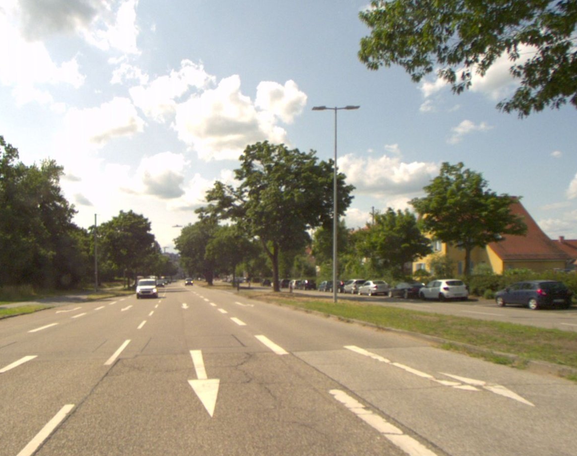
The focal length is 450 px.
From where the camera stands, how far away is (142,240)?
63297mm

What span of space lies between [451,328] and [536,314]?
12258mm

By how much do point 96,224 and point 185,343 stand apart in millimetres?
56676

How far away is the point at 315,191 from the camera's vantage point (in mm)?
36031

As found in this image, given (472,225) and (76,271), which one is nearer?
(472,225)

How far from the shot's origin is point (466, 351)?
9.61m

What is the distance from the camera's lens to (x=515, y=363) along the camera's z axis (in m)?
8.32

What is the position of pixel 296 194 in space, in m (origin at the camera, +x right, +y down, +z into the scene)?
(0.18, -2.40, 34.99)

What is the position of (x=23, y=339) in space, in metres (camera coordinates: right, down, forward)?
(-8.11, 3.33, 12.29)

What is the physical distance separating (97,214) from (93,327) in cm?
4108

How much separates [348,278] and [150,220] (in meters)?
30.3

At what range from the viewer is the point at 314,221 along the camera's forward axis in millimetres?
37008

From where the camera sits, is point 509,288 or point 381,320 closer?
point 381,320

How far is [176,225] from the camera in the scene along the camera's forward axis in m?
54.5

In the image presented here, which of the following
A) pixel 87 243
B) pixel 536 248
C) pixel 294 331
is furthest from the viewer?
pixel 87 243

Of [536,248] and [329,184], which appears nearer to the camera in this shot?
[329,184]

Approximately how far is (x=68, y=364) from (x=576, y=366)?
8.89 metres

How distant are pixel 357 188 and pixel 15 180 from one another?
32.3 m

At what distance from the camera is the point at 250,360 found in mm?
9107

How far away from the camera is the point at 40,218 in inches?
1734

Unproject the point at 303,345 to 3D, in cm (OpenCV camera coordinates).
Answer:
(28, 289, 1123)

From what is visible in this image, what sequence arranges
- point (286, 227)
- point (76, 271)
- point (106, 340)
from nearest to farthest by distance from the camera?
1. point (106, 340)
2. point (286, 227)
3. point (76, 271)

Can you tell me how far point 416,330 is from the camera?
13125 millimetres
